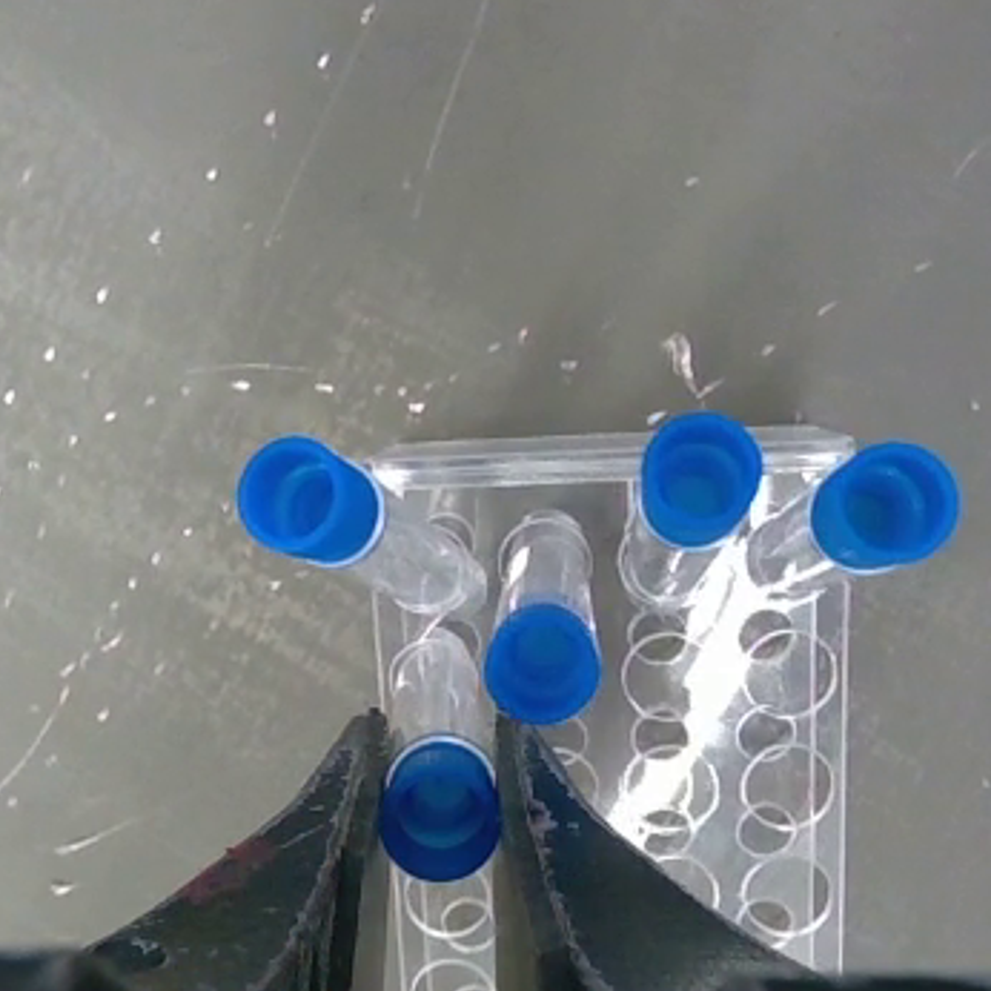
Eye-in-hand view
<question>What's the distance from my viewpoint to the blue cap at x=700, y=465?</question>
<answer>about 11.5 centimeters</answer>
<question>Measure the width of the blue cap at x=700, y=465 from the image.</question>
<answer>about 1.2 centimeters</answer>
